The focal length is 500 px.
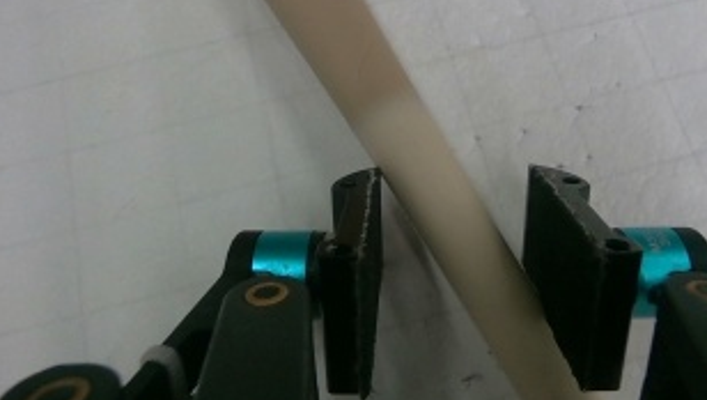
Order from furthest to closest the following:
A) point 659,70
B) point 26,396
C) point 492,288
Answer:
point 659,70 > point 492,288 > point 26,396

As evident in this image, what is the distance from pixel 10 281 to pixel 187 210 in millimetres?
42

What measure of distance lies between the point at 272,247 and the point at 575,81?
0.086 metres

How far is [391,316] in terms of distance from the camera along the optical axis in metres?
0.109

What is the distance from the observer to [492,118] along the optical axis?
118mm

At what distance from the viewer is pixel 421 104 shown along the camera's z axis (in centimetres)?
12.0

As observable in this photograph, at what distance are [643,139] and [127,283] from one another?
124 mm

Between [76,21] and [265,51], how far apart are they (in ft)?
0.170

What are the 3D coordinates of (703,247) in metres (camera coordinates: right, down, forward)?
(0.051, 0.007, 0.067)

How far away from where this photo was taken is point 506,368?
100mm

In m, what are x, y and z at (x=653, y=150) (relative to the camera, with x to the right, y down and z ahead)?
(0.071, -0.012, 0.111)

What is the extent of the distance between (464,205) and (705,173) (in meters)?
0.061

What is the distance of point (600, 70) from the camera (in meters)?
0.117

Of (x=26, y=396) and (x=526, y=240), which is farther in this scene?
(x=526, y=240)

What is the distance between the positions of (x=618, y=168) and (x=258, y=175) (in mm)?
85

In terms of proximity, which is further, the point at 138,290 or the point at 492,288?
the point at 138,290

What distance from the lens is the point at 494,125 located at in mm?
117

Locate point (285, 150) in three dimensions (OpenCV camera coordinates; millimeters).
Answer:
(-16, -12, 122)

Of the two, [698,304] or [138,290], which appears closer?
[698,304]

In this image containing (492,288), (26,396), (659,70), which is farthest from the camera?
(659,70)

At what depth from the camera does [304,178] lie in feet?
0.392

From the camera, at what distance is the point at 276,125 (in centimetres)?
12.4

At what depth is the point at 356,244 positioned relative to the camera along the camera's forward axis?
68 mm
